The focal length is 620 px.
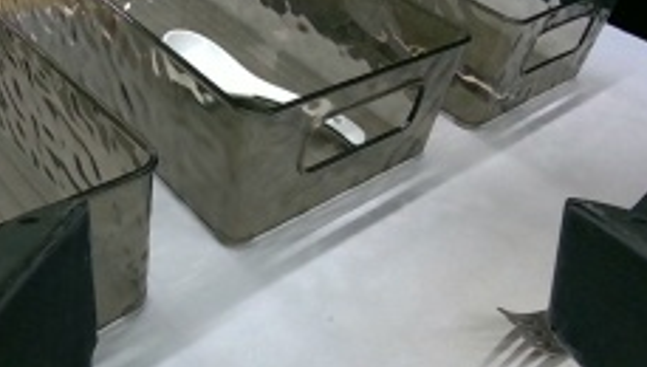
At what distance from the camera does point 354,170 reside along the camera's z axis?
1.045 ft

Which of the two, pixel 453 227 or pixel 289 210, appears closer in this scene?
pixel 289 210

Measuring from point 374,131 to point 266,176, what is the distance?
0.414 feet

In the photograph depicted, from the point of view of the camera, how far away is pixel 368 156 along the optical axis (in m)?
0.32

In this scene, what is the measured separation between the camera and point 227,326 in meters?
0.25

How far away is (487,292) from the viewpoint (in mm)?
295

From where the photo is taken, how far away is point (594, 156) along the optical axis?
408 millimetres

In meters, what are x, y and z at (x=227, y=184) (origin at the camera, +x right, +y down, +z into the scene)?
(-0.042, 0.001, 0.262)

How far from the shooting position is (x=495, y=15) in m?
0.36

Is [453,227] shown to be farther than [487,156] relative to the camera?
No

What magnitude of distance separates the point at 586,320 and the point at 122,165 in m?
0.17

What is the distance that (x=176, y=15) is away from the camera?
44.6cm

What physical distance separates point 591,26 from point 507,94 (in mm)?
97

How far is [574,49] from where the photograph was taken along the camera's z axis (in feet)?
1.46

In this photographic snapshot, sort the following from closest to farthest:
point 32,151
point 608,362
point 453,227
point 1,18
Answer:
point 608,362 < point 1,18 < point 32,151 < point 453,227

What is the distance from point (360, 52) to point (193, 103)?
15.6cm

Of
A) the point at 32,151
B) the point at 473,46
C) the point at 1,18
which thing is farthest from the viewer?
the point at 473,46

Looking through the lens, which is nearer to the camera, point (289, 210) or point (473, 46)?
point (289, 210)

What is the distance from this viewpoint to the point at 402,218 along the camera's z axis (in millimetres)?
323

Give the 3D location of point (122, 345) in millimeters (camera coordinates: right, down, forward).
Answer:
(-78, 63, 232)

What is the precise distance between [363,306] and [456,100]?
0.18 m

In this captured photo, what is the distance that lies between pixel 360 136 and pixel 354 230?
0.229 feet

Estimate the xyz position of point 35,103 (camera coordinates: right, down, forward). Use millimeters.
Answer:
(-127, -36, 261)
